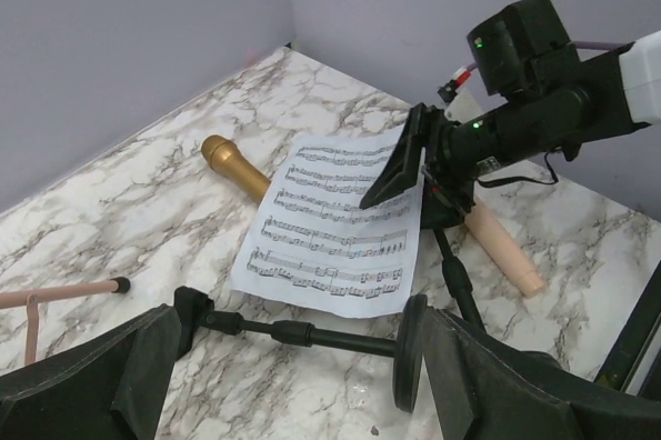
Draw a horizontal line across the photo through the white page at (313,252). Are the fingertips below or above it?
Below
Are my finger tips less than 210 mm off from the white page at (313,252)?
No
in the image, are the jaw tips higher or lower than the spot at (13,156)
Lower
